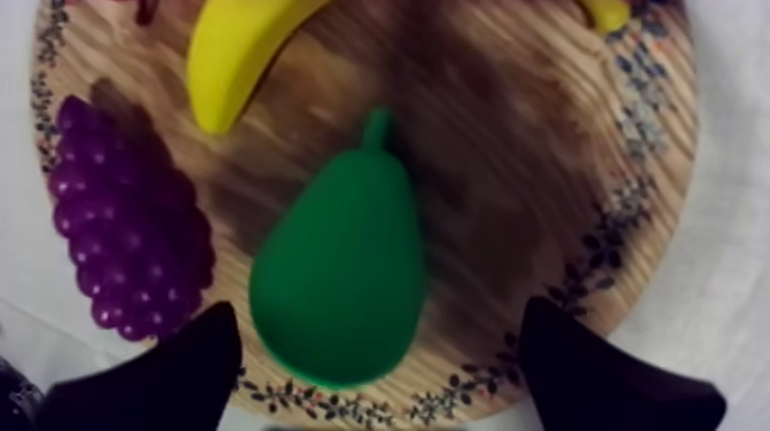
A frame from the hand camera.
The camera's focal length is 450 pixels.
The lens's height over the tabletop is 6.0 inches.
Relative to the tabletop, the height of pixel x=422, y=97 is 0.0 inches.
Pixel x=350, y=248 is 1.8 inches above the tabletop.
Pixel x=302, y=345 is 2.3 inches above the tabletop.
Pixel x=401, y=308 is 1.8 inches above the tabletop.
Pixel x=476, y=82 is 0.0 inches above the tabletop.
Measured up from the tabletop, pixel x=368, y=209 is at 1.5 inches.
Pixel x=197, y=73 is 1.2 inches above the tabletop.
